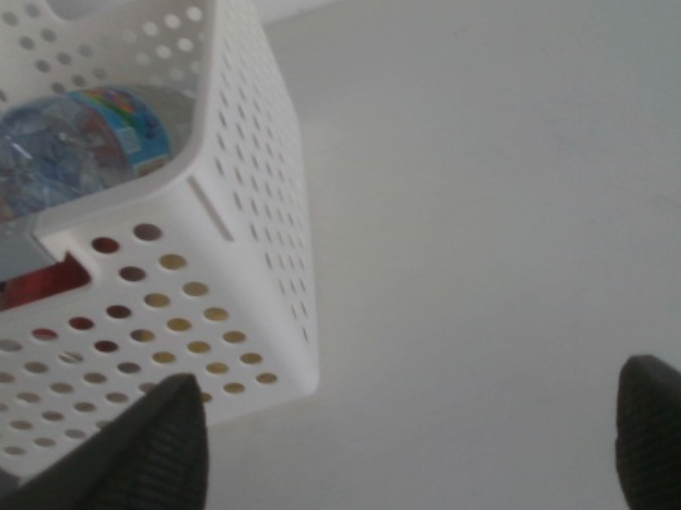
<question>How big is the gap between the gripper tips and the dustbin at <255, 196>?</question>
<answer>17.6 cm</answer>
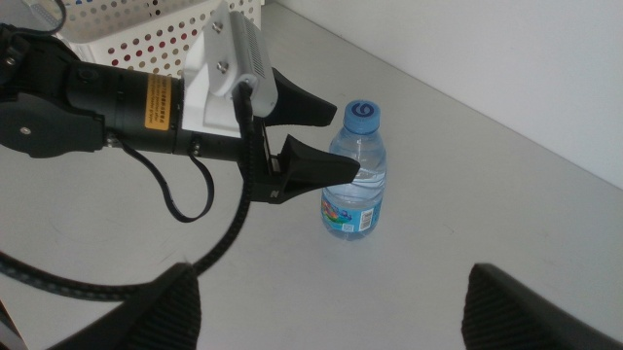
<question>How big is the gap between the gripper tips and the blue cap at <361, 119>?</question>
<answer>26.8 cm</answer>
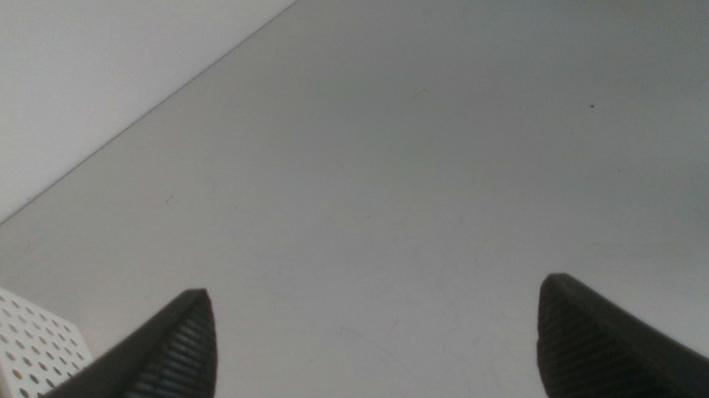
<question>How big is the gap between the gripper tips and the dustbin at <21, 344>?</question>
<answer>38.6 cm</answer>
